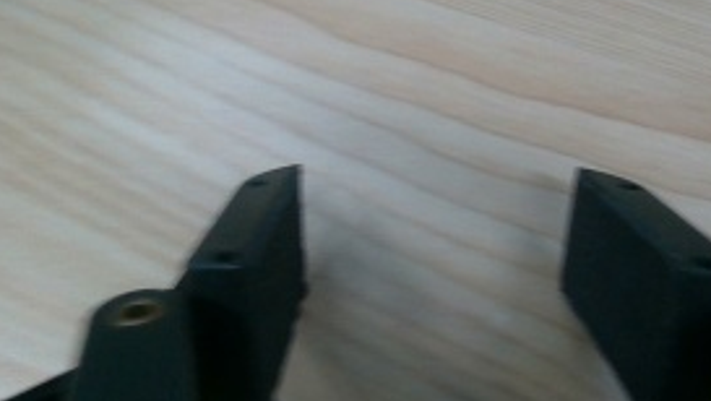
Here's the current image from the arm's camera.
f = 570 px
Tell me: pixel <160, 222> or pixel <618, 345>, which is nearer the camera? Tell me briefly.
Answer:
Pixel <618, 345> is closer.
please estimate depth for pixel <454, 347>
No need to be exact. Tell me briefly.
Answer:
It's roughly 108 millimeters from the lens.
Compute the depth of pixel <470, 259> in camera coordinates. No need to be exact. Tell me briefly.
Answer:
Around 115 millimeters.
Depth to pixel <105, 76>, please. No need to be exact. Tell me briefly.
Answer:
About 139 millimeters.
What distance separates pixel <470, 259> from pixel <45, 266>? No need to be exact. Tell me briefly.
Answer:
Estimated: 87 millimeters.
